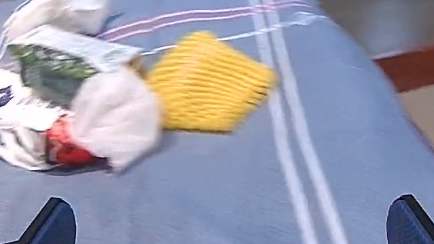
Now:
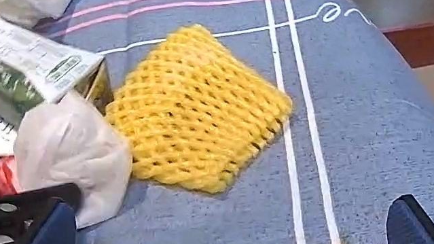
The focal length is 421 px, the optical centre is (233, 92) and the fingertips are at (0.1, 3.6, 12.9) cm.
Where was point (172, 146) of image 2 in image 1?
[191, 103]
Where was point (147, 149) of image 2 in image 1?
[172, 107]
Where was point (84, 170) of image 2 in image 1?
[130, 115]
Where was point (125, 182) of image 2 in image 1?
[159, 125]
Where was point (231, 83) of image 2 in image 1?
[232, 64]
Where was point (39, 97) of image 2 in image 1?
[96, 71]
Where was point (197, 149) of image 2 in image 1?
[210, 103]
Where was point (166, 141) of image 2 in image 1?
[186, 101]
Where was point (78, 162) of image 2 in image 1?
[126, 109]
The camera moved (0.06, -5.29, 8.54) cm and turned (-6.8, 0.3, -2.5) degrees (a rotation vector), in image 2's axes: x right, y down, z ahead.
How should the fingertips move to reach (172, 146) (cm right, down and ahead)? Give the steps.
In image 1: (191, 103)
Lens distortion: small
With the camera's turn undone = (191, 103) rotated by (6.8, -0.3, 2.5) degrees = (189, 51)
Shift in y = 51 - 146 = -95 px
Pixels from centre = 51 - 92 = -41 px
Depth = (focal length * move down - pixels from centre * move ahead) / shift = (421 * (-5.29) - (-41) * 8.54) / (-95) = (-2227.09 - (-350.14)) / (-95) = -1876.95 / (-95) = 19.8 cm
Right of the camera = (x - centre x) * depth / focal length = (172 - 233) * 19.8 / 421 = -2.9 cm
Down from the camera = (y - centre y) * depth / focal length = (146 - 92) * 19.8 / 421 = 2.5 cm
From the fingertips = (right, down, depth) - fingertips = (-2.9, 2.5, 19.8) - (0.1, 3.6, 12.9) = (-3.0, -1.1, 6.9) cm
Between the fingers? no
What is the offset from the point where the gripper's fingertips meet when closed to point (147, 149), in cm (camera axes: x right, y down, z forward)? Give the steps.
In image 1: (172, 107)
Lens distortion: small
With the camera's turn undone = (172, 107) rotated by (6.8, -0.3, 2.5) degrees = (170, 54)
Shift in y = 54 - 149 = -95 px
Pixels from centre = 54 - 92 = -38 px
Depth = (focal length * move down - pixels from centre * move ahead) / shift = (421 * (-5.29) - (-38) * 8.54) / (-95) = (-2227.09 - (-324.52)) / (-95) = -1902.57 / (-95) = 20.0 cm
Right of the camera = (x - centre x) * depth / focal length = (147 - 233) * 20.0 / 421 = -4.1 cm
Down from the camera = (y - centre y) * depth / focal length = (149 - 92) * 20.0 / 421 = 2.7 cm
From the fingertips = (right, down, depth) - fingertips = (-4.1, 2.7, 20.0) - (0.1, 3.6, 12.9) = (-4.2, -0.9, 7.1) cm
Between the fingers? no
